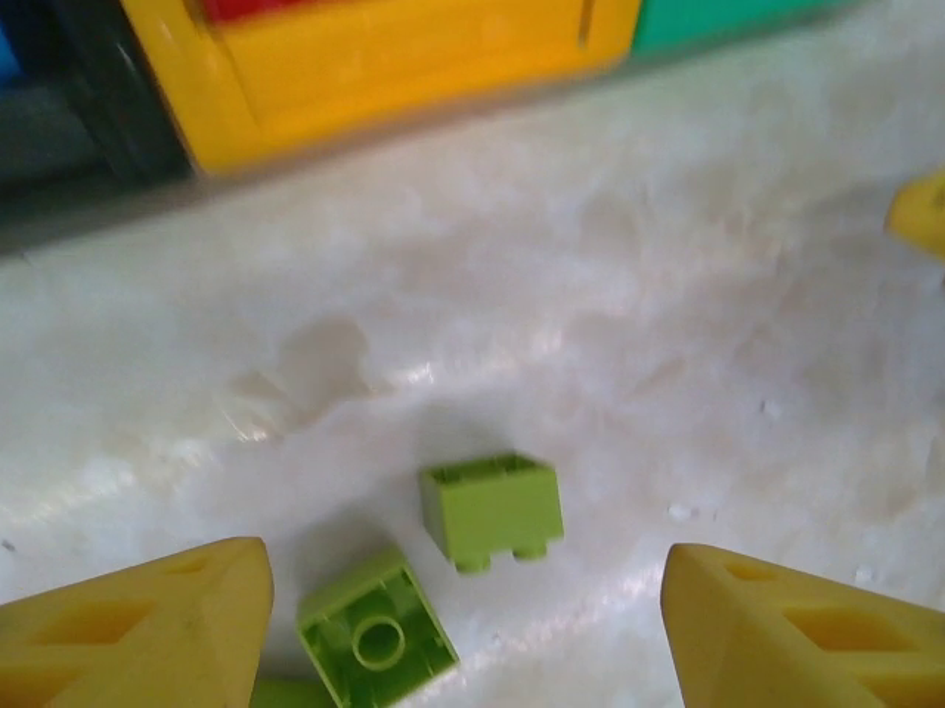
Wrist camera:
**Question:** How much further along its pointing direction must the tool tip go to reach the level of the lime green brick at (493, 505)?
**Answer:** Approximately 47 millimetres

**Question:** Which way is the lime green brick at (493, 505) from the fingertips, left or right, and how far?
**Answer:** Right 7 millimetres

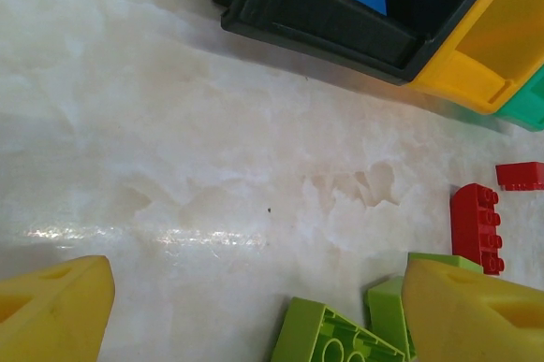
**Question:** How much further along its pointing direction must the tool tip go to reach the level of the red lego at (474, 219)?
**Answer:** Approximately 142 millimetres

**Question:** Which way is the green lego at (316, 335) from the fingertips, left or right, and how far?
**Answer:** Right 22 millimetres

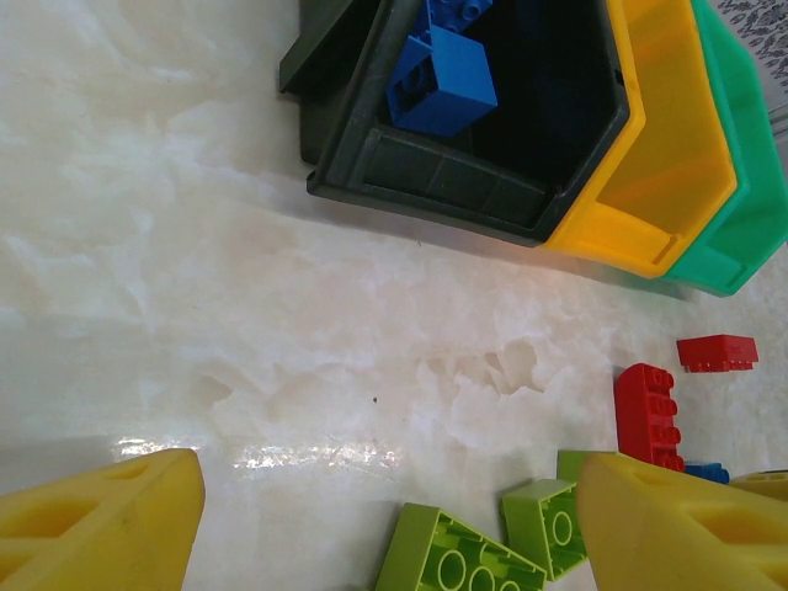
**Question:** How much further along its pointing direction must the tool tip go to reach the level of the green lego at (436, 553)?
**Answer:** Approximately 41 millimetres

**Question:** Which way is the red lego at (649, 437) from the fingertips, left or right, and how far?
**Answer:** Right 146 millimetres

